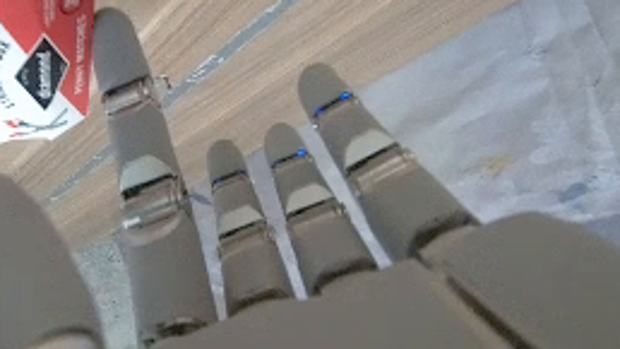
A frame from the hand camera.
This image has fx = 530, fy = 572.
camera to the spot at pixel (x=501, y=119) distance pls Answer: Approximately 52.1 centimeters
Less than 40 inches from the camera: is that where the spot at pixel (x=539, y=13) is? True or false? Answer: True
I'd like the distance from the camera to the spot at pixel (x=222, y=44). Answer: Approximately 34.1 centimeters
